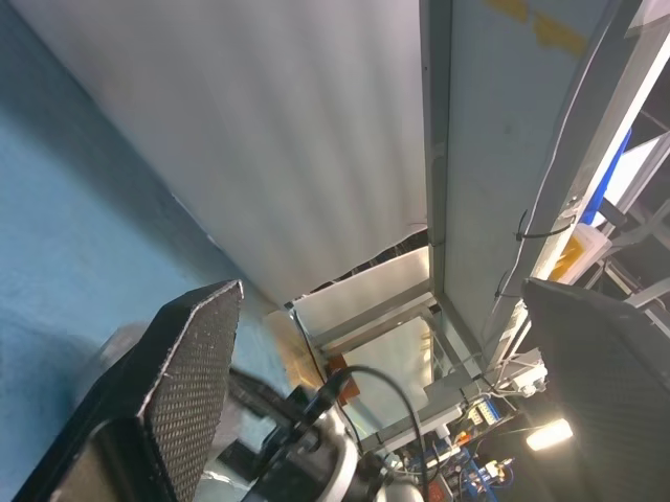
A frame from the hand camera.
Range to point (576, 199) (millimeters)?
441 mm
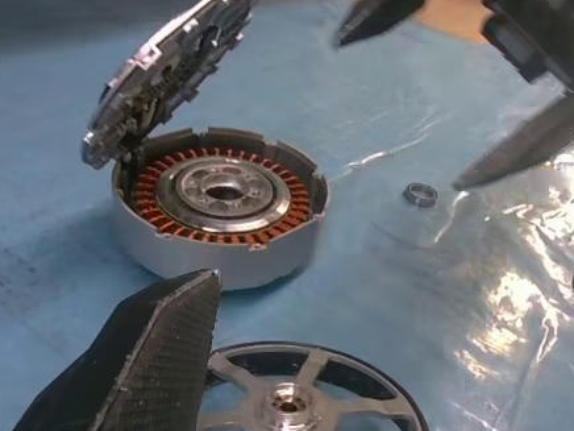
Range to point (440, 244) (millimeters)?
273 mm
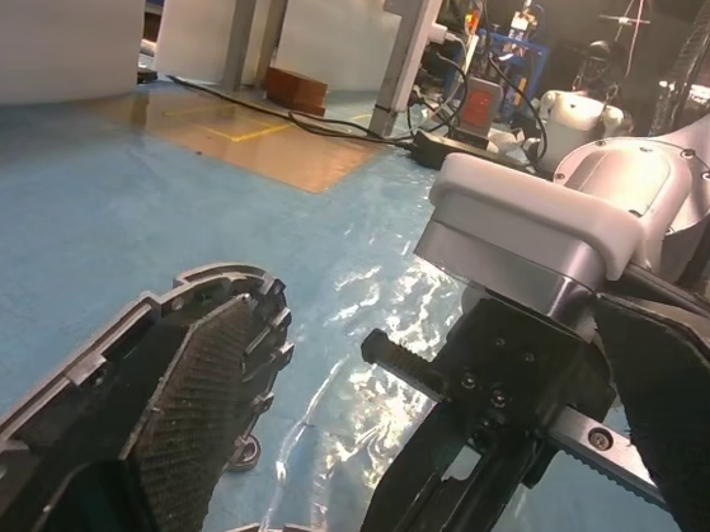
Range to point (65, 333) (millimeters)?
257 mm
